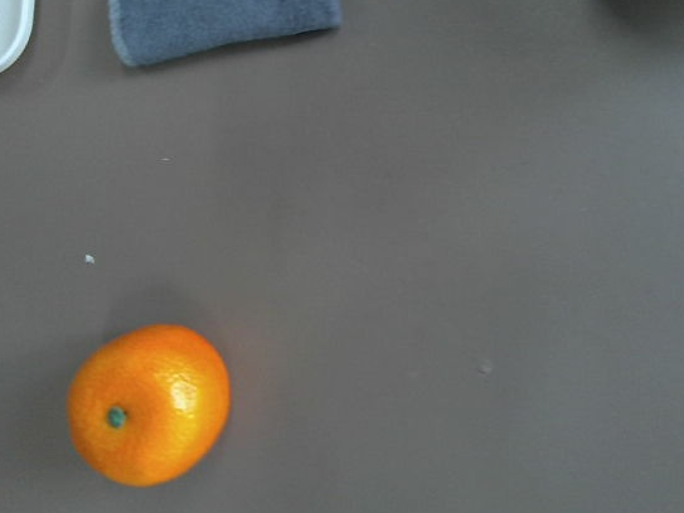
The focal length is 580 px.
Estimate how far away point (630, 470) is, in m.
0.270
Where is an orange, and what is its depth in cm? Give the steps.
Pixel: (150, 396)
Edge pixels: (97, 351), (202, 457)
Size in pixels = sqrt((202 - 97)**2 + (457 - 351)**2) = 149 px
Actual size ~ 6.9 cm
Distance from the camera = focal length * actual size / size in pixels = 580 * 6.9 / 149 = 26.9 cm
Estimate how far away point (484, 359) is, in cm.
28.4
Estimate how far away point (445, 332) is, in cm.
28.8
